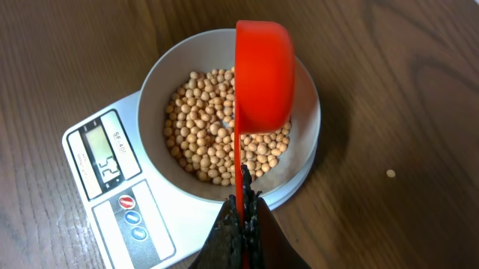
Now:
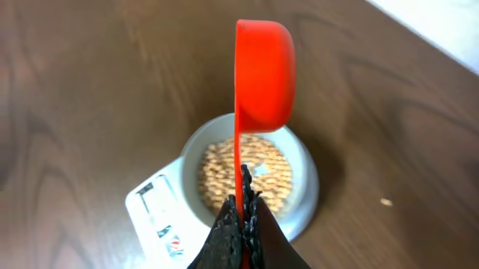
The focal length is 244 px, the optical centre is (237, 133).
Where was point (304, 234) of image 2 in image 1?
[290, 201]
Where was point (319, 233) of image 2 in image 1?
[309, 203]
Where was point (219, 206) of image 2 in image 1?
[191, 158]
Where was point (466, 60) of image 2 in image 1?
out of view
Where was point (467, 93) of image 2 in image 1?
out of view
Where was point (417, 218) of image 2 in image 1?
[420, 196]
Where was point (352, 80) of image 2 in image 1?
[374, 24]
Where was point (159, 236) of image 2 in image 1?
[105, 189]
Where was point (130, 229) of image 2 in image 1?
[66, 177]
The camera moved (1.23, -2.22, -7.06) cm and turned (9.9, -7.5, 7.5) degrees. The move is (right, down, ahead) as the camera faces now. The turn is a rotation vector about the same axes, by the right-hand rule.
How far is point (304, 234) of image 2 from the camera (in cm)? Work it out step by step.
Match in image 1: (290, 201)
Lens distortion: small
Without the rotation = (290, 201) rotated by (-9.9, 7.5, -7.5) degrees = (342, 242)
Parallax in x = 342 - 304 = 38 px
Pixels from centre = 342 - 237 = 105 px
Depth = (focal length × move right - pixels from centre × move ahead) / parallax = (244 × 1.23 - 105 × (-7.06)) / 38 = (300.12 - (-741.3)) / 38 = 1041.42 / 38 = 27.4 cm
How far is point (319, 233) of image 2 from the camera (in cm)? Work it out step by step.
Match in image 1: (309, 203)
Lens distortion: small
Without the rotation = (309, 203) rotated by (-9.9, 7.5, -7.5) degrees = (364, 243)
Parallax in x = 364 - 319 = 45 px
Pixels from centre = 364 - 237 = 127 px
Depth = (focal length × move right - pixels from centre × move ahead) / parallax = (244 × 1.23 - 127 × (-7.06)) / 45 = (300.12 - (-896.62)) / 45 = 1196.74 / 45 = 26.6 cm
